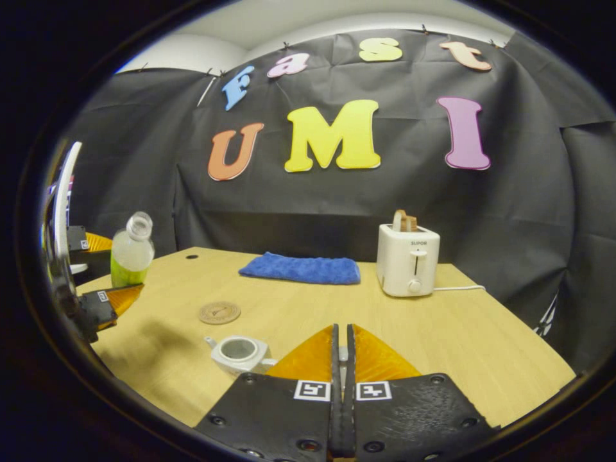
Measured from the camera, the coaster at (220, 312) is 13.9 inches away.
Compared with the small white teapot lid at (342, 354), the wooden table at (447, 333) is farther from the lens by 5.6 inches.
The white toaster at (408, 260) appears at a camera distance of 15.1 inches.
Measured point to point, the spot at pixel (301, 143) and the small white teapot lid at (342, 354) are 29.1 inches apart.
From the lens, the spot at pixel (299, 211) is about 27.6 inches away.
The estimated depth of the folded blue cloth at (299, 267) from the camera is 23.4 inches.
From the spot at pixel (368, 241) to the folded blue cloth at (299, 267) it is 9.3 inches.
